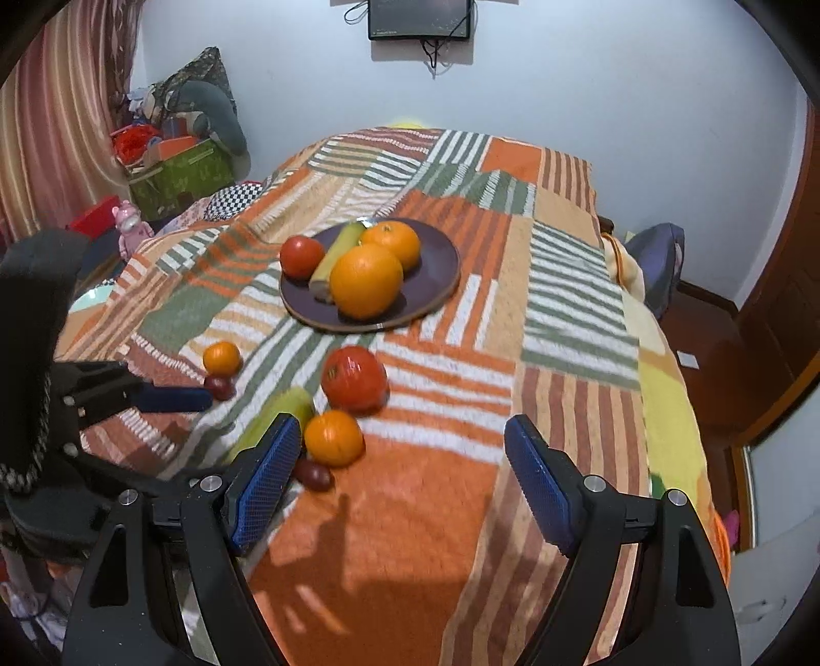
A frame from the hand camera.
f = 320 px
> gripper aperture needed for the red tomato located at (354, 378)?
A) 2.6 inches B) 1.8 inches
B) 1.8 inches
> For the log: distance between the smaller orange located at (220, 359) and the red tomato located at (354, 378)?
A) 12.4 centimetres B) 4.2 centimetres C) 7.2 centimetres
A) 12.4 centimetres
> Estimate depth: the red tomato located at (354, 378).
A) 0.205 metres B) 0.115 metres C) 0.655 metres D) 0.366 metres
A) 0.205 metres
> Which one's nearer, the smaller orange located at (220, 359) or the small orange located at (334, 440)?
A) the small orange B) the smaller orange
A) the small orange
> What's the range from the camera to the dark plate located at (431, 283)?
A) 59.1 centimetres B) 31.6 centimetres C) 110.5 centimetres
B) 31.6 centimetres
